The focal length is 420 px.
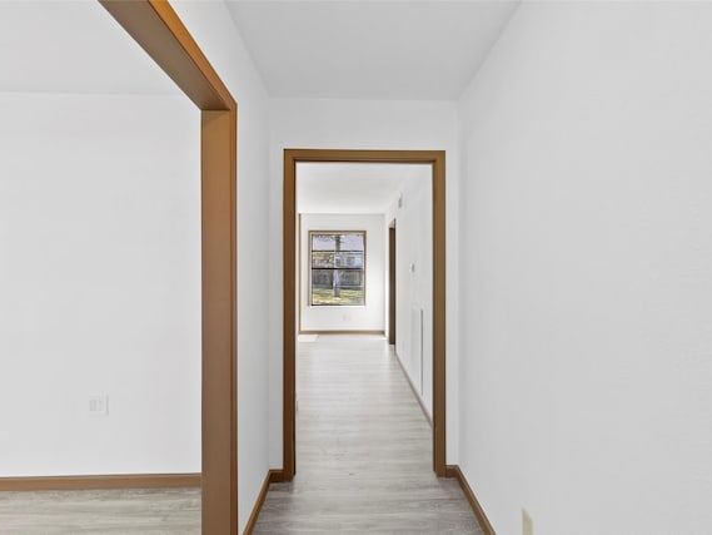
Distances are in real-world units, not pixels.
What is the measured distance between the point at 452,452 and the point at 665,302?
2157mm

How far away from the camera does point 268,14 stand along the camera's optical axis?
186cm

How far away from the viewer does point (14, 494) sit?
262 cm

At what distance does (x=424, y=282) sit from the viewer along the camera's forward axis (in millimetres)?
4125

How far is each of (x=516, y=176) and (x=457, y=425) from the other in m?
1.72

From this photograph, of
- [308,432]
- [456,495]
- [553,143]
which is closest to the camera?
[553,143]

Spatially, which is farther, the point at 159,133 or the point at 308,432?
the point at 308,432

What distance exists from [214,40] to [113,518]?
250cm

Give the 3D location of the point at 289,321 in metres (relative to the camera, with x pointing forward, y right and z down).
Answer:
(2.76, -0.42, 0.35)

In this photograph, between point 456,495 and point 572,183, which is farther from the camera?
point 456,495

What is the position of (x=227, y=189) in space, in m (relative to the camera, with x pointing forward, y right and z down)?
(1.78, -0.53, -0.32)

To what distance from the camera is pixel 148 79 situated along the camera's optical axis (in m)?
2.45

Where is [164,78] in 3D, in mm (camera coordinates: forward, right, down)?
(2418, -1070, -1059)

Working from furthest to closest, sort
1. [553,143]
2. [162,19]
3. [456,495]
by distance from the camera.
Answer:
[456,495], [553,143], [162,19]

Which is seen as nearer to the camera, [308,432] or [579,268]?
[579,268]

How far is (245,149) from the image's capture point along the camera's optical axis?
212cm

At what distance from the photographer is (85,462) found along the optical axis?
2664mm

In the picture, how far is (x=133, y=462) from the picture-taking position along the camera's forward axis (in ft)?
8.76

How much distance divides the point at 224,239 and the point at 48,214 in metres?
1.61

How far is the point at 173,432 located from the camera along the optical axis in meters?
2.67

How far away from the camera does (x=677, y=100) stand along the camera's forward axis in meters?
0.88

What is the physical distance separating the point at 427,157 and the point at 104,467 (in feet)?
9.21

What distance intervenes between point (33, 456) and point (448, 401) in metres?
2.59
